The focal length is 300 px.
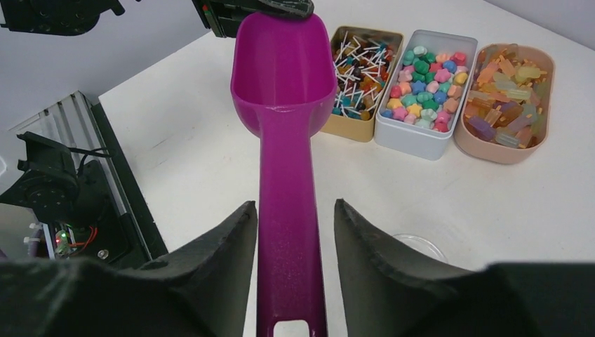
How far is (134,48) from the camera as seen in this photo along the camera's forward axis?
25.64 inches

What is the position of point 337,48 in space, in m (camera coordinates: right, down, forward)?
(0.068, -0.215, 0.530)

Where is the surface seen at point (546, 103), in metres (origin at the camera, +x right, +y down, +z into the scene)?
(0.327, -0.089, 0.394)

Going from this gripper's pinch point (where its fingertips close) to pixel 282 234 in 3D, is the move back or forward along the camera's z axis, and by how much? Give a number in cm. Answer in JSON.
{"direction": "back", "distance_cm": 2.8}

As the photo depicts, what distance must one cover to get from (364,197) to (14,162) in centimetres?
41.9

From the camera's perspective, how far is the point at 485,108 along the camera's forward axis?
423mm

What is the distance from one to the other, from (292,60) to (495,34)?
1.579 ft

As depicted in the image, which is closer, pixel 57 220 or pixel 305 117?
pixel 305 117

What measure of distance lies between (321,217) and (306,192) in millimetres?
289

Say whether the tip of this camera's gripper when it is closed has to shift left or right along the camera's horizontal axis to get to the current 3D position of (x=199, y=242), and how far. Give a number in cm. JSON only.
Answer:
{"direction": "left", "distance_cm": 2.9}

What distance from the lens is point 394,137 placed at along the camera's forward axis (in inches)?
16.48

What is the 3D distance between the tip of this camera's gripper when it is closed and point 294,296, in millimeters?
48

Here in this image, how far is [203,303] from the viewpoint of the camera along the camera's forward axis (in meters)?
0.067

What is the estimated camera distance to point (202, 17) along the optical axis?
0.254m

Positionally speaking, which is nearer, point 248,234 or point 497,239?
point 248,234

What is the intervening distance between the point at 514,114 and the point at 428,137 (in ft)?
0.434

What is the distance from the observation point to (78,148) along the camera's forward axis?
0.558 metres

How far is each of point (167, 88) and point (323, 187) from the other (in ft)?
1.247

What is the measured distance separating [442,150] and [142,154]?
1.568 feet

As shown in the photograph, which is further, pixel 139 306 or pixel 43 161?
pixel 43 161

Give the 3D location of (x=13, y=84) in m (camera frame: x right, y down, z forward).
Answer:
(-0.539, -0.164, 0.569)

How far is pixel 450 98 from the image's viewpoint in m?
0.449

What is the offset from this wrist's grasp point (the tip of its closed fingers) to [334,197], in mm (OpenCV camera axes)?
(52, 19, 274)

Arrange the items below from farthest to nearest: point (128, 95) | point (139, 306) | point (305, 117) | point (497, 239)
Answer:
point (128, 95) > point (497, 239) > point (305, 117) > point (139, 306)

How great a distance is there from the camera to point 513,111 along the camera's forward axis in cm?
41.0

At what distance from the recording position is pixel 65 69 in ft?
1.977

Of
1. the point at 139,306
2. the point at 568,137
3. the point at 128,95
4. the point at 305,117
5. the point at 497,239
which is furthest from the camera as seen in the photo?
the point at 128,95
